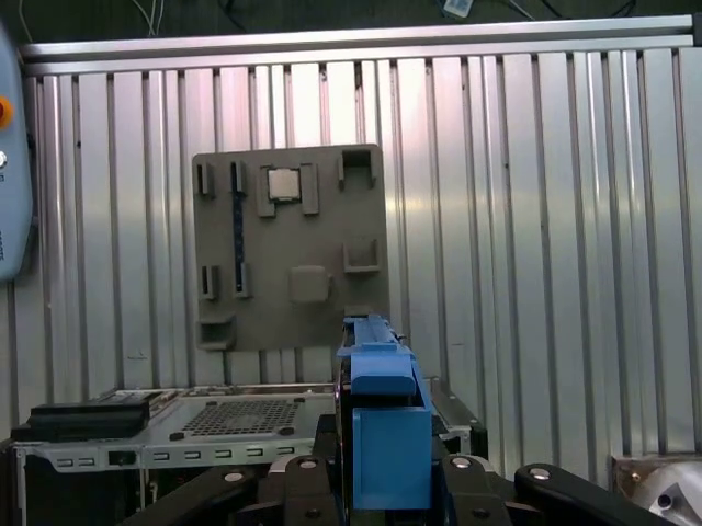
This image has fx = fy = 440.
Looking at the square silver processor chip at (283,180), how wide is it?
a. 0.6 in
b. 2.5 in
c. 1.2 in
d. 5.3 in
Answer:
c
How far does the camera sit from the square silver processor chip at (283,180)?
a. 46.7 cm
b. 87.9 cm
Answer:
a
